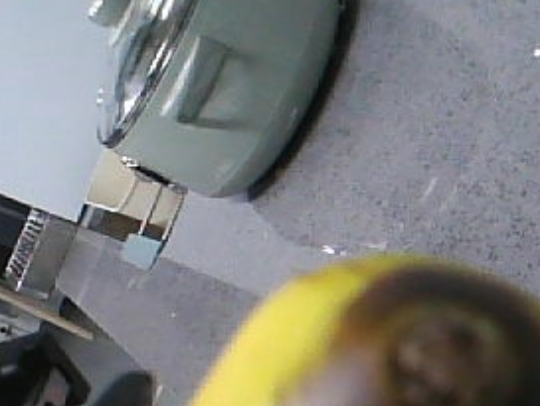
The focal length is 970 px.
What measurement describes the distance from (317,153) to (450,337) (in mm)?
708

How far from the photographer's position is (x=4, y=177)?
171.4cm

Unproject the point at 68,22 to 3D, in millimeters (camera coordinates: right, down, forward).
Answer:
(-344, -308, 1677)

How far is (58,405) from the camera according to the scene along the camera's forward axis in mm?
203

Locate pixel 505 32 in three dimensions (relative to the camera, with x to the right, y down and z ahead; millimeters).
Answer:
(140, -101, 572)

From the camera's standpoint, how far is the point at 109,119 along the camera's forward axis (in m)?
0.866

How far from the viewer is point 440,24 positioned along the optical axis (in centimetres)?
66.3

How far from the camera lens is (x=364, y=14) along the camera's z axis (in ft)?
2.662

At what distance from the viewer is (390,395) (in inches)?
2.69

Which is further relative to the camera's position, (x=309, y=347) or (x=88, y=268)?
(x=88, y=268)

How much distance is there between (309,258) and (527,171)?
24.7 cm

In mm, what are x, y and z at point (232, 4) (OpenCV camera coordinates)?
(-30, -159, 781)

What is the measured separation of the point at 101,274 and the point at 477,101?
89.5cm

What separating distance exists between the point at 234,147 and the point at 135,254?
17.48 inches

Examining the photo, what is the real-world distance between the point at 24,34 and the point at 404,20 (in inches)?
42.77

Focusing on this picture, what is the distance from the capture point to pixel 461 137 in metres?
0.567

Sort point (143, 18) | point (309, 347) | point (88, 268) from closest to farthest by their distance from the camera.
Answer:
point (309, 347) → point (143, 18) → point (88, 268)

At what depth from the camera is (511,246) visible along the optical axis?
1.558 ft

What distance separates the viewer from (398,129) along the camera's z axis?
25.77 inches

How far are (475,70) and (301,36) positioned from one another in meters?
0.243

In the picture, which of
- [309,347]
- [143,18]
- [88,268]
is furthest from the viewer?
[88,268]
